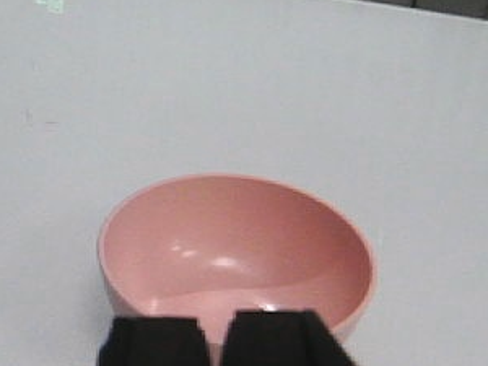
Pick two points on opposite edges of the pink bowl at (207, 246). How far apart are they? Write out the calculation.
Actual span ~ 13.2 cm
Edge pixels: (103, 272), (367, 248)
Span in the image = sqrt((367 - 103)**2 + (272 - 248)**2) = 265 px
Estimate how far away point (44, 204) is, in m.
0.504
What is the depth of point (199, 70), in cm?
69.5
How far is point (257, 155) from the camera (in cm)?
57.8
